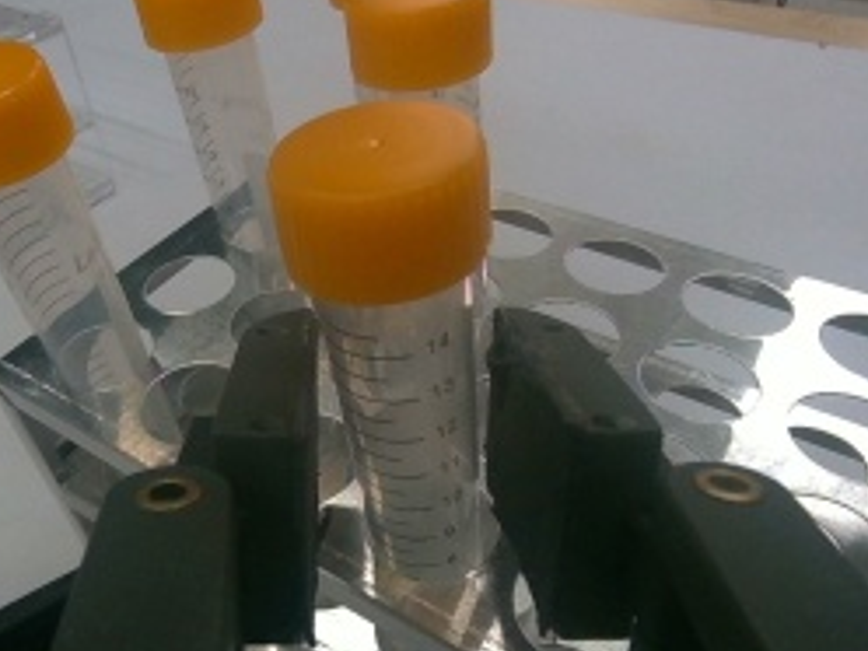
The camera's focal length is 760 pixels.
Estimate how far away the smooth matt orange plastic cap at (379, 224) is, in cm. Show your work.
Actual size ≈ 1.8 cm
Edges: (379, 103), (379, 302)
Size in pixels = 302 - 103 = 199 px
Distance from the camera = focal length × actual size / size in pixels = 760 × 1.8 / 199 = 6.9 cm
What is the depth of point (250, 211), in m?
0.156
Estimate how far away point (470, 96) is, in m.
0.113
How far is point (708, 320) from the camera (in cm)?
14.1
